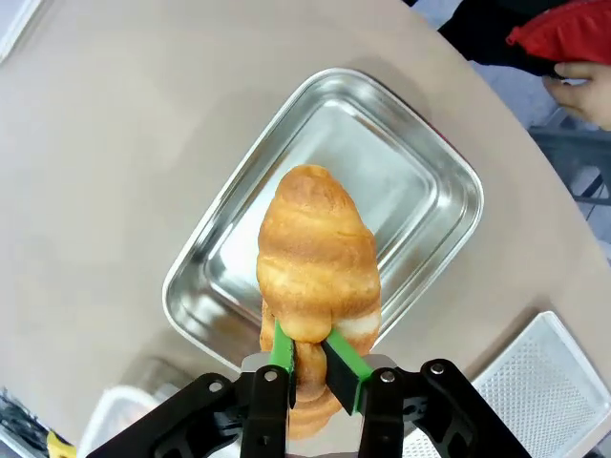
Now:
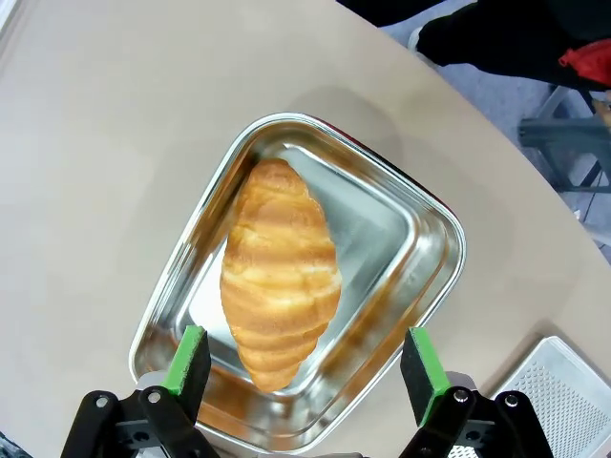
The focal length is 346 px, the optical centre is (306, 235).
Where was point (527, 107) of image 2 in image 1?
[536, 114]
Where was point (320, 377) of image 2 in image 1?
hidden
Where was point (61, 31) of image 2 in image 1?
out of view
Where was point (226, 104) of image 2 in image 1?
[280, 62]
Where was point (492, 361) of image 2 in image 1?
[492, 328]
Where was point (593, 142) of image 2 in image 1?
[597, 154]
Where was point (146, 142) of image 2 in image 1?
[200, 88]
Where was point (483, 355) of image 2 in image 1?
[485, 321]
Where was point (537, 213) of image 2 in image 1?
[542, 193]
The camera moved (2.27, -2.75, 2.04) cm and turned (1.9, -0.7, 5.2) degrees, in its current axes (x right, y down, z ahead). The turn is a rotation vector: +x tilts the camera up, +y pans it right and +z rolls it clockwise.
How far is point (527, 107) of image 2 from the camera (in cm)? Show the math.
Same point in image 1: (536, 114)
Lens distortion: too large to triangulate
Depth ≈ 103.2 cm
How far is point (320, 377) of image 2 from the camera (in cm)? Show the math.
Same point in image 1: hidden, so can't triangulate
Depth ≈ 22.7 cm
